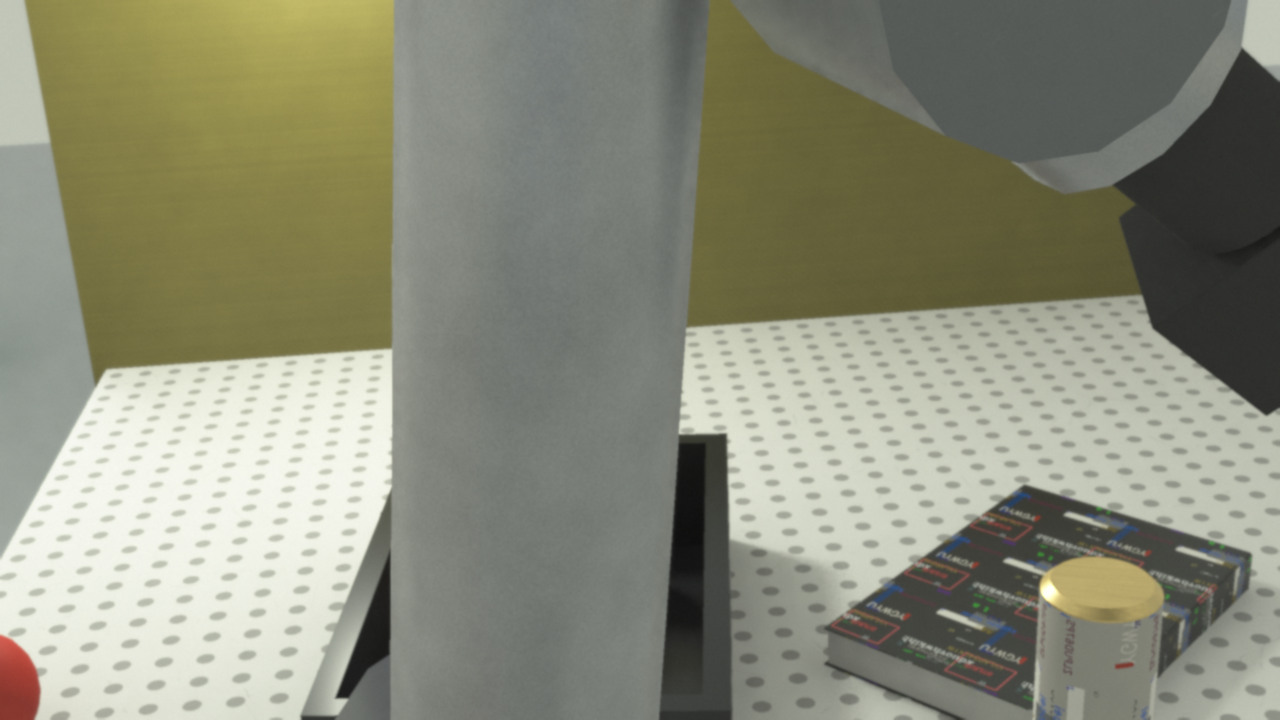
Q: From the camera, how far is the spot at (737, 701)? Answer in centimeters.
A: 89.7 cm
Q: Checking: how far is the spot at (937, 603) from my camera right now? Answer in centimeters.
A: 93.5 cm
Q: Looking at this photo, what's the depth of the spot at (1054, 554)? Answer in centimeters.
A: 98.1 cm
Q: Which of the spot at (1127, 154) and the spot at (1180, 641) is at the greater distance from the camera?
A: the spot at (1180, 641)
